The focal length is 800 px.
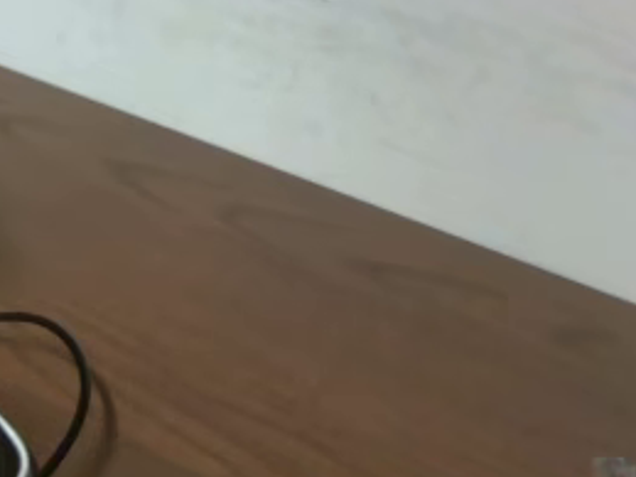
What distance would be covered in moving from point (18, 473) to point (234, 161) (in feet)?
1.290

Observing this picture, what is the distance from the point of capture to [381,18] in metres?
0.593

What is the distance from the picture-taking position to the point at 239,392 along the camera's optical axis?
0.394 metres

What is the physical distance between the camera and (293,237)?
1.841 ft

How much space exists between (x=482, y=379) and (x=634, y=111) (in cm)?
22.3

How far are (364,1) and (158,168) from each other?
0.194 metres

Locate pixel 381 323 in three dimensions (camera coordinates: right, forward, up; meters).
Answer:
(0.037, 0.491, -0.052)

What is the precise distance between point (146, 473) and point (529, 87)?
1.276ft

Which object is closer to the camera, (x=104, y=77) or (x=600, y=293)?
(x=600, y=293)

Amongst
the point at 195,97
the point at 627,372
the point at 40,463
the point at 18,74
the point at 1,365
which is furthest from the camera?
the point at 18,74

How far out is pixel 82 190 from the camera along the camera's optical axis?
537 mm

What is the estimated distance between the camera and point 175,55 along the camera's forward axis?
2.143ft

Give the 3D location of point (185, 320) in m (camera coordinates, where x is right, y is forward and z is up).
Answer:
(-0.074, 0.436, -0.046)

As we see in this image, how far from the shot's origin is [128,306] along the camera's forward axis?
43.2cm

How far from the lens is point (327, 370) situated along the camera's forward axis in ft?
1.414

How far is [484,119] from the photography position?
597 mm

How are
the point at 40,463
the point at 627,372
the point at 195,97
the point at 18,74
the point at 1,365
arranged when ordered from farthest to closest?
the point at 18,74, the point at 195,97, the point at 627,372, the point at 1,365, the point at 40,463

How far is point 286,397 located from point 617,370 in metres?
0.231

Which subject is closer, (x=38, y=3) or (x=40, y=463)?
(x=40, y=463)

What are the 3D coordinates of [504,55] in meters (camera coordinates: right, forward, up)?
(0.126, 0.576, 0.126)

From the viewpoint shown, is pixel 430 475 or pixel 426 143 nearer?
pixel 430 475

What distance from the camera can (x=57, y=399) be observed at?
35.1cm

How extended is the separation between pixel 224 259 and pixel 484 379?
0.172 m
